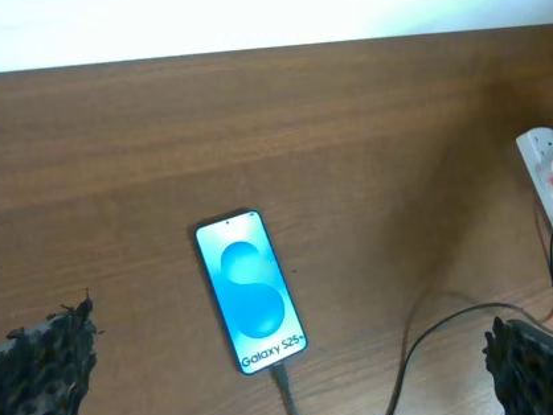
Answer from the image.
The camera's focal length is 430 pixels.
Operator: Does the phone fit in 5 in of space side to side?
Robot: yep
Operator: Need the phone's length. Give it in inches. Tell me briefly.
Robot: Estimated 6.2 in.
